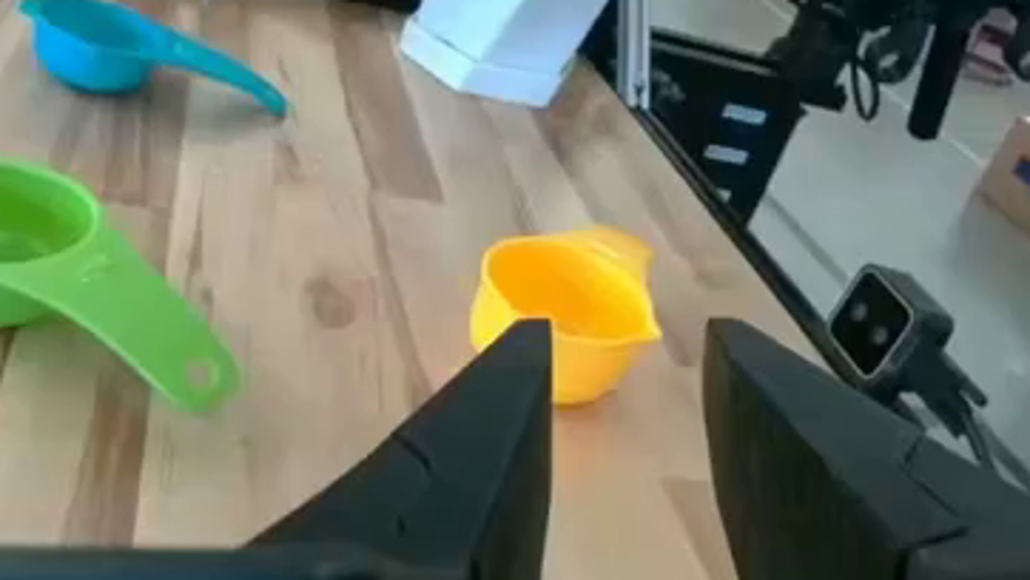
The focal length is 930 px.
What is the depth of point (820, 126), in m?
3.87
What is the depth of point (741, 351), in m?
0.10
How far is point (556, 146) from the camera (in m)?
0.61
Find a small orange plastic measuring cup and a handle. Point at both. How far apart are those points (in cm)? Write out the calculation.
Small orange plastic measuring cup: pixel (570, 277), depth ≈ 40.0 cm
Handle: pixel (98, 282), depth ≈ 30.0 cm
Offset in the image plane ≈ 15.6 cm
Depth offset = 40.0 - 30.0 = 10.0 cm
Total distance = sqrt(offset in the image plane^2 + depth offset^2) = sqrt(15.6^2 + 10.0^2) = 18.5 cm
